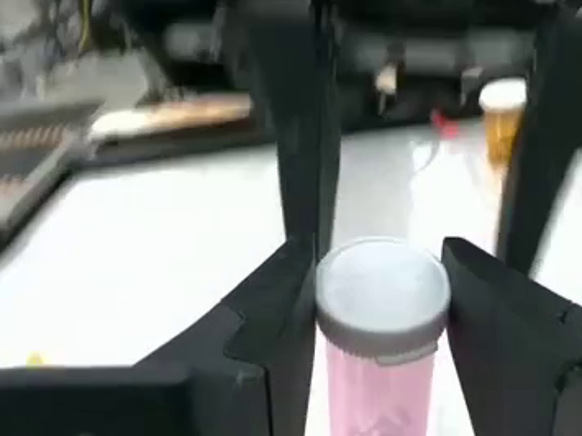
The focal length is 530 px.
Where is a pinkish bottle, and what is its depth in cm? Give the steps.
Location: (384, 294)
Edges: (328, 346), (436, 346)
Span in the image = 436 - 328 = 108 px
True span ~ 2.0 cm
Distance = focal length * true span / span in the image = 530 * 2.0 / 108 = 9.8 cm
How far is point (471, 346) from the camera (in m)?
0.088
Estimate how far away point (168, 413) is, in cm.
3.5
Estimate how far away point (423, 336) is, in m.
0.091
